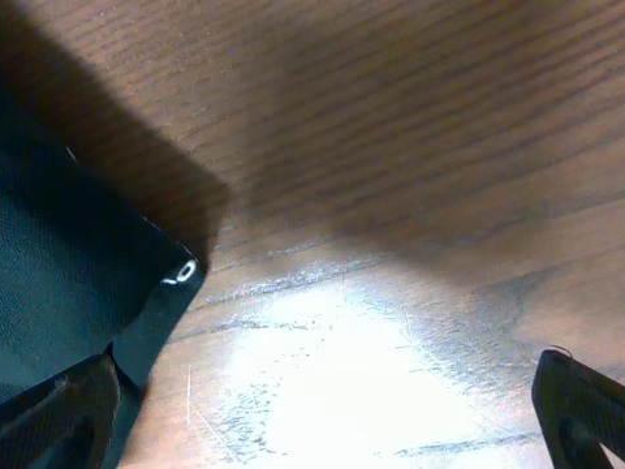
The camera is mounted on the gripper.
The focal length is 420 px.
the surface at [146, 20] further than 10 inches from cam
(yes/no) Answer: No.
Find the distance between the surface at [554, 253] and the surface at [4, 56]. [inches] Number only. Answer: 8.1
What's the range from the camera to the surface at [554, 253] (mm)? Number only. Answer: 130
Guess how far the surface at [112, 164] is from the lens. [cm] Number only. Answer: 15.5
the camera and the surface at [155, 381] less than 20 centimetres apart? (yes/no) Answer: Yes.
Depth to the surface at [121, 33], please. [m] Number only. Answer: 0.149
